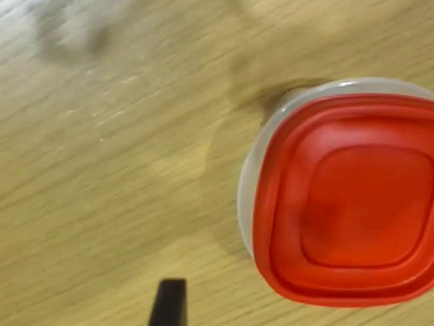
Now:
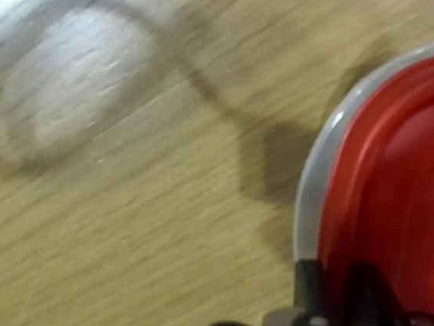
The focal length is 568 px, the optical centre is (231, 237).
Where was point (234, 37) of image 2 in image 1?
[198, 62]
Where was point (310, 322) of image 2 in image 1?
on the gripper
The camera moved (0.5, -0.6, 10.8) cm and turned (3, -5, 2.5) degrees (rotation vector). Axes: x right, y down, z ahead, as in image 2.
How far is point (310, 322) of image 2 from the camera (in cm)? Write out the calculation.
Match in image 1: it moves with the camera, so can't triangulate
Estimated depth ~ 12.8 cm
